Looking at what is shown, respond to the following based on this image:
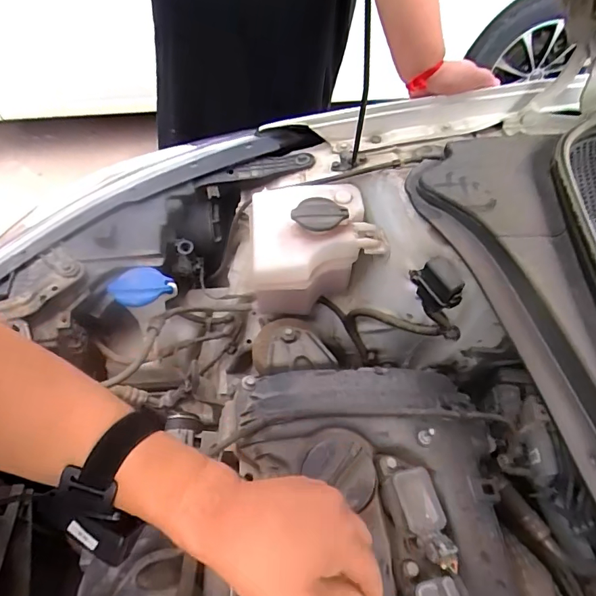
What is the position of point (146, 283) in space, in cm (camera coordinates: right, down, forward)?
(-19.5, -1.9, 58.2)

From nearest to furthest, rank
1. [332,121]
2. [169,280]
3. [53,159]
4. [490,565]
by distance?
[490,565]
[169,280]
[332,121]
[53,159]

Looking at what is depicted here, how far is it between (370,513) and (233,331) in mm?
374

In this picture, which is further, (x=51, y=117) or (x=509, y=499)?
(x=51, y=117)

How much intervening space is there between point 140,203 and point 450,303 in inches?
17.50

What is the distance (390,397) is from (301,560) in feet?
0.73

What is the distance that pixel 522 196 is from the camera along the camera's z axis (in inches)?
20.45

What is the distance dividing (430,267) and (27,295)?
514 mm

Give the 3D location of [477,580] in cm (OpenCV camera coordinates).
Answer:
(15.2, 24.0, 38.3)

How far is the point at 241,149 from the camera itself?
0.68 m

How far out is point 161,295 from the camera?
1.927 ft

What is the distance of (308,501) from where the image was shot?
30.7cm

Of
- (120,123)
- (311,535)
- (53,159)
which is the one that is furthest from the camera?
(53,159)

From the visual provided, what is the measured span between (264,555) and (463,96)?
2.109 feet

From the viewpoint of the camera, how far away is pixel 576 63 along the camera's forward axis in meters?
0.60

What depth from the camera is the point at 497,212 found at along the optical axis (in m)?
0.50

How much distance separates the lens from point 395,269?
58.7cm

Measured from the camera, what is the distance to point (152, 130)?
1.55 m

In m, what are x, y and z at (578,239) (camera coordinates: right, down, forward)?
(0.283, -0.059, 0.455)

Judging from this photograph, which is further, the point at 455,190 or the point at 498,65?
the point at 498,65

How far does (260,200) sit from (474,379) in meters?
0.40

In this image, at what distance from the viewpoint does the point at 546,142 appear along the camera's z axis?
0.57m
